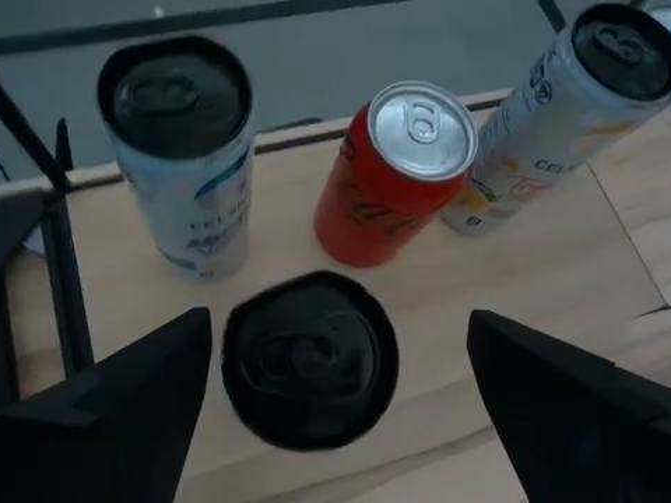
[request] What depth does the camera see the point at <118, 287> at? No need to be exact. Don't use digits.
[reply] Twenty-eight centimetres.
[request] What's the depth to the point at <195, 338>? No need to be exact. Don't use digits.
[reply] Nine centimetres.
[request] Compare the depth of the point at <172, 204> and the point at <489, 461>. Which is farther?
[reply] The point at <489, 461>.
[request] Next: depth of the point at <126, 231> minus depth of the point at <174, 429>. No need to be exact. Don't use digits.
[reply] Twenty-one centimetres.
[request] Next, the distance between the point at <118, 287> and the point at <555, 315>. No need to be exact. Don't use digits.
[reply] Thirty centimetres.
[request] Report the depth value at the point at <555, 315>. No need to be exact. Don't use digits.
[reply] Thirty-three centimetres.
